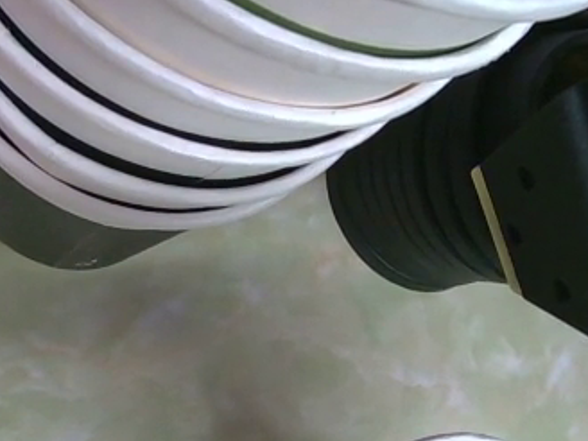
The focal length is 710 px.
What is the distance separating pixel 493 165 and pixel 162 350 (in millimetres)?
133

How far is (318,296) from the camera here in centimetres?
27.3

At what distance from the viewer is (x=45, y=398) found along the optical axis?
0.22 metres

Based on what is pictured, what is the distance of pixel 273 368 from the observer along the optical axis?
0.26 m

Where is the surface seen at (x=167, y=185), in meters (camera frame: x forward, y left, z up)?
(0.121, 0.021, 0.006)

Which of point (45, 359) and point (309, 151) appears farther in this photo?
point (45, 359)

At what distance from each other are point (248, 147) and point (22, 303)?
5.72 inches

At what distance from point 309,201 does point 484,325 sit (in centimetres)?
9.7

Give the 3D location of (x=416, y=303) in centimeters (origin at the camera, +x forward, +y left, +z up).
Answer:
(29.1, -5.2, -3.5)

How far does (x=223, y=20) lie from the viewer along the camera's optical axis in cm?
7.7

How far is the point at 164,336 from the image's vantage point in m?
0.24

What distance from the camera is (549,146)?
0.14 metres

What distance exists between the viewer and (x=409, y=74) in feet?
0.29

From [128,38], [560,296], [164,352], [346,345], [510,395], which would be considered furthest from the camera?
[510,395]

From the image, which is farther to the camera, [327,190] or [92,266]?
[327,190]

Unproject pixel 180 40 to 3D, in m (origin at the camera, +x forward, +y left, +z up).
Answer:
(0.084, 0.013, 0.021)

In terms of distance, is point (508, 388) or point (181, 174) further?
point (508, 388)

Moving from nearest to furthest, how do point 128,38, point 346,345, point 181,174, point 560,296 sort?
point 128,38, point 181,174, point 560,296, point 346,345

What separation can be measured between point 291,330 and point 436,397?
0.07 m

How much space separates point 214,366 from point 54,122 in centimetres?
15.4

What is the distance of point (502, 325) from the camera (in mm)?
309

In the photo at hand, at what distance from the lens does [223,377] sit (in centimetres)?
24.8
